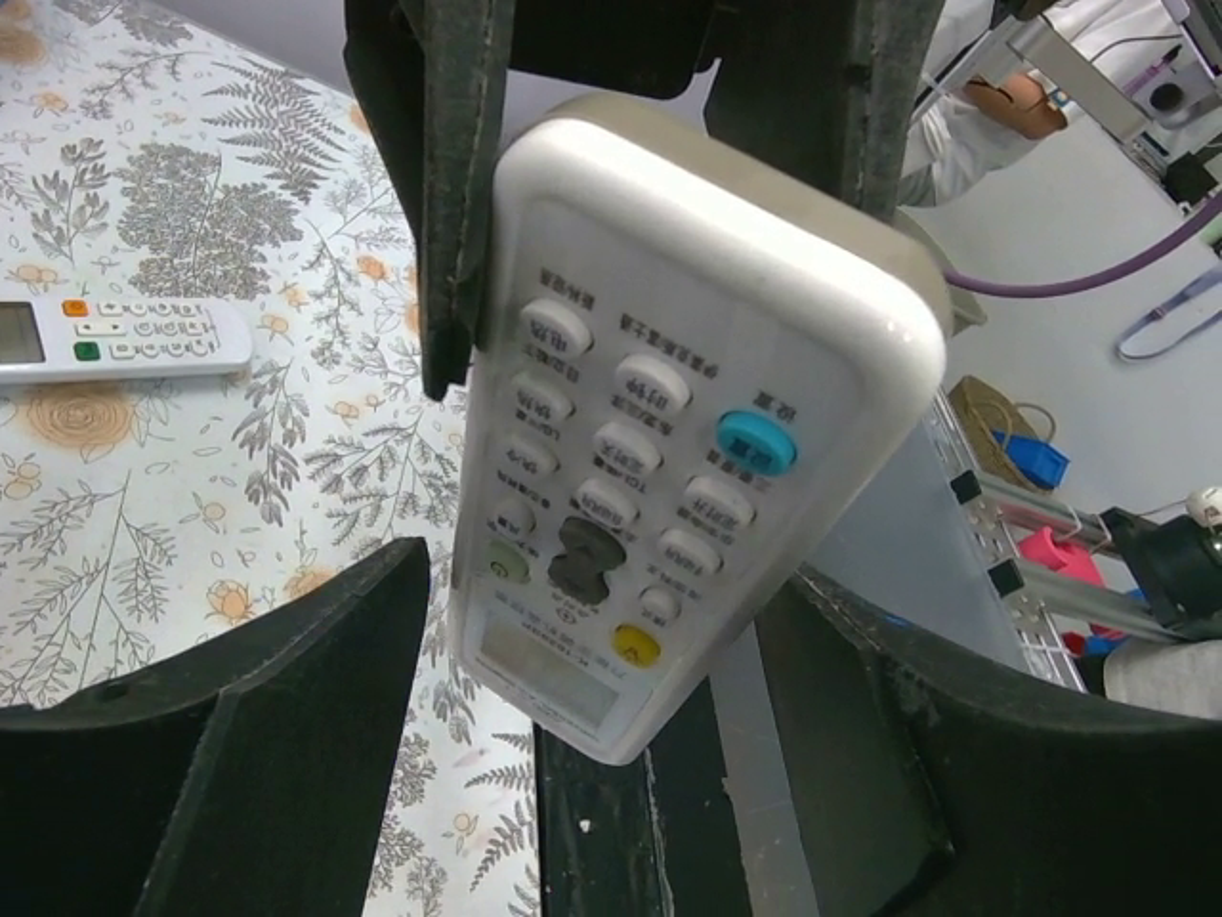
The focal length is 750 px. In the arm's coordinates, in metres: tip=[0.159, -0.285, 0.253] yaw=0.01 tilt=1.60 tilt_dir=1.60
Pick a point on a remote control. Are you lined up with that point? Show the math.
Remote control: pixel (52, 339)
Going straight down, the gripper lands at: (307, 840)
Offset right in the picture ≈ -0.172 m
Offset up in the picture ≈ 0.183 m
Picture right, in the arm's axes = (cos(yaw), sin(yaw)) = (cos(0.01), sin(0.01)) = (1.000, 0.010)
Picture up, in the arm's axes = (-sin(yaw), cos(yaw)) = (-0.010, 1.000)
Move = offset right × picture right + offset up × picture up = -0.172 × (1.000, 0.010) + 0.183 × (-0.010, 1.000) = (-0.174, 0.181) m
Goal = tip + move = (0.159, -0.285) + (-0.174, 0.181) = (-0.015, -0.104) m
Distance to move = √((-0.174)² + 0.181²) = 0.251 m
Lined up (within 0.02 m)? 0.251 ≥ 0.02, so no
